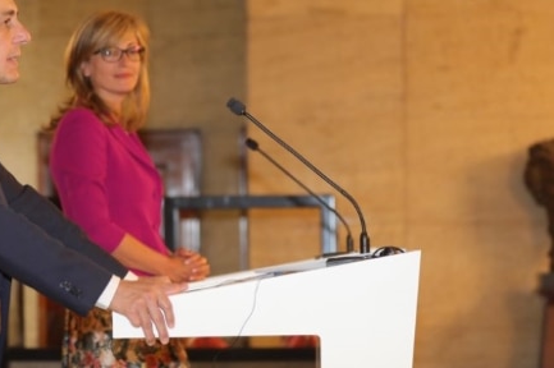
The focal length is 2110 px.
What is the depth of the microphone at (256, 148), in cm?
576.8
